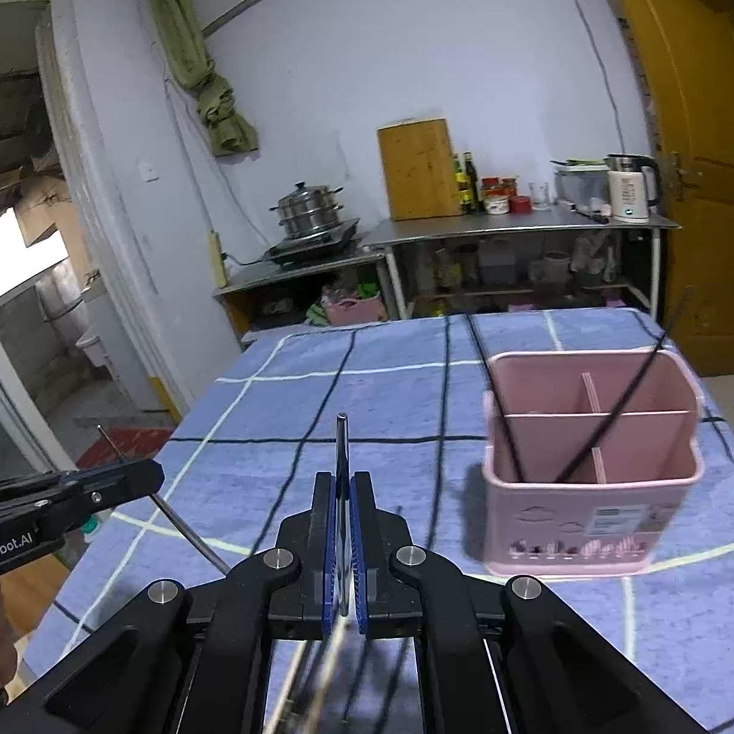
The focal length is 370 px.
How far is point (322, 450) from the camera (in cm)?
42.4
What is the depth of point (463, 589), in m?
0.066
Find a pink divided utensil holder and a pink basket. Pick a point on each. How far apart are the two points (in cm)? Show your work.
Pink divided utensil holder: pixel (603, 521), depth ~ 17.7 cm
Pink basket: pixel (348, 311), depth ~ 135.9 cm
Difference across the image ~ 39.9 cm
Depth difference = 135.9 - 17.7 = 118.2 cm
Straight-line distance = sqrt(difference across the image**2 + depth difference**2) = sqrt(39.9**2 + 118.2**2) = 124.8 cm
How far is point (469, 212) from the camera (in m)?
1.363
